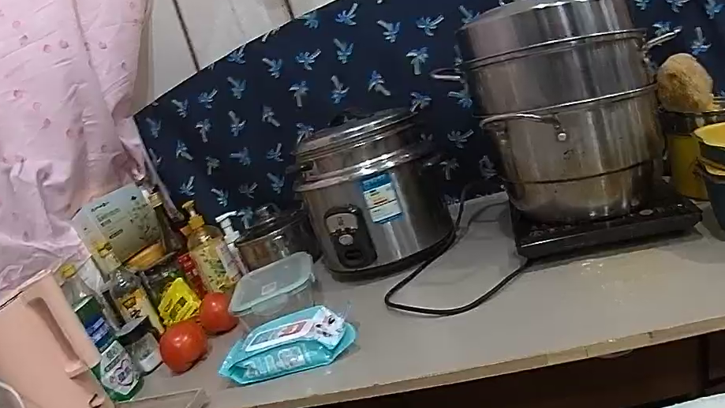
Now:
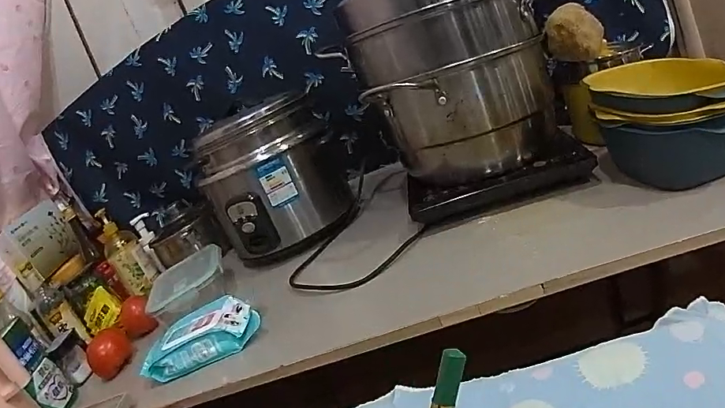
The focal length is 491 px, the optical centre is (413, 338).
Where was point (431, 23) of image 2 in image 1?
[554, 58]
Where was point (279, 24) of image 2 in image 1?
[390, 40]
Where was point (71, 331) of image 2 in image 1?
[144, 319]
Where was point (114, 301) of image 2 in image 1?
[193, 295]
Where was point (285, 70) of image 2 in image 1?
[393, 87]
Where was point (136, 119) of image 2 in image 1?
[233, 116]
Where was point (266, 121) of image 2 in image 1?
[374, 135]
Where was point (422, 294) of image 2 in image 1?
[526, 330]
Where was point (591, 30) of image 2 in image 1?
[701, 83]
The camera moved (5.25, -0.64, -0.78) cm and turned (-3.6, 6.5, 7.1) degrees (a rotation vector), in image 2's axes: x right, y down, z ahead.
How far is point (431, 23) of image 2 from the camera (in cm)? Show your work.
In image 1: (554, 58)
Lens distortion: too large to triangulate
Depth ≈ 53.0 cm
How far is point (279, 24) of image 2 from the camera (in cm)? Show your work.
In image 1: (390, 40)
Lens distortion: too large to triangulate
Depth ≈ 81.5 cm
